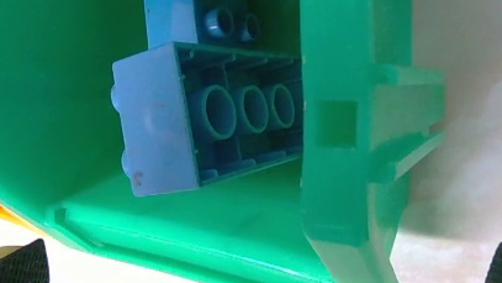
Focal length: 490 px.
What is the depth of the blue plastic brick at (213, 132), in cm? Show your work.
Physical size ≈ 3.0 cm
Edge pixels: (201, 46), (220, 180)
Apparent size = √((220 - 201)² + (180 - 46)²) = 135 px
Depth = focal length · physical size / apparent size = 490 · 3.0 / 135 = 10.9 cm
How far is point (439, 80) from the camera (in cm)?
12.7
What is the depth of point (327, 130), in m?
0.071
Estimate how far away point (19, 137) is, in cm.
14.1
